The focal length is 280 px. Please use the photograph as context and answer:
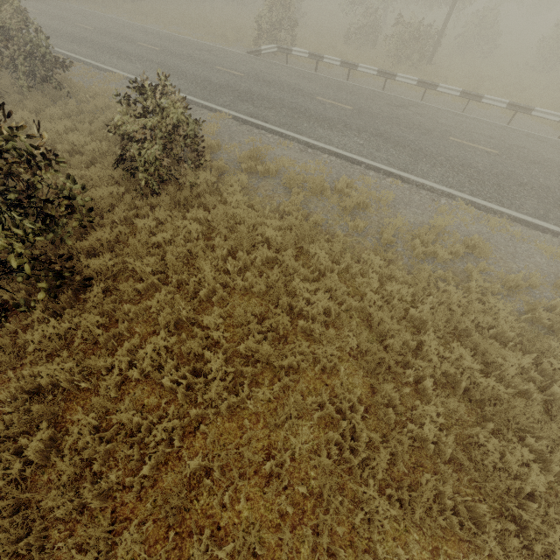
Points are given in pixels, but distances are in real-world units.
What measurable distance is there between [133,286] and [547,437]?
7.72m

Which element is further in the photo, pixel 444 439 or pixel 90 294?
pixel 90 294

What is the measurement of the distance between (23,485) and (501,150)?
15472 mm

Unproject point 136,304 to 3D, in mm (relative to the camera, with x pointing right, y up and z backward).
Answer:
(-2938, -509, -5715)

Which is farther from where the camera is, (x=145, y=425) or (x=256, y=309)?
(x=256, y=309)

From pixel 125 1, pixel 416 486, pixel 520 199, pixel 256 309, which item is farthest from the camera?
pixel 125 1

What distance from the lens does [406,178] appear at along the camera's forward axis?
902 centimetres

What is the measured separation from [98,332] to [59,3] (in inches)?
1238

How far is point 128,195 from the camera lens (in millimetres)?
7047

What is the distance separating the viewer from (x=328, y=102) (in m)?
12.2

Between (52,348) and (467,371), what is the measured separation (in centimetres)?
736

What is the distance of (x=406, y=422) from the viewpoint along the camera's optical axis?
4672 mm

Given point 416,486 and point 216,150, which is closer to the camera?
point 416,486

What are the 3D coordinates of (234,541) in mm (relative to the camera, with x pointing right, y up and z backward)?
(-582, -3371, -3613)

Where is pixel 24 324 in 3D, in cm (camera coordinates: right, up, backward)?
(-477, -82, -522)

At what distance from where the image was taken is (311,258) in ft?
22.3

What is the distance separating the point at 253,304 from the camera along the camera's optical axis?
5797 millimetres

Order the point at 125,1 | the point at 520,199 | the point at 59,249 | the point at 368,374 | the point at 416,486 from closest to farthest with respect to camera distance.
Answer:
1. the point at 416,486
2. the point at 368,374
3. the point at 59,249
4. the point at 520,199
5. the point at 125,1

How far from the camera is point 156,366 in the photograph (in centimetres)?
490

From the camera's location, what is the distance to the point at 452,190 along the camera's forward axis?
342 inches

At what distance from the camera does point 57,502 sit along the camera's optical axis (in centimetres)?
339

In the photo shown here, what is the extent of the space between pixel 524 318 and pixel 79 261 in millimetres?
9807

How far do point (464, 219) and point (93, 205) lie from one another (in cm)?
979
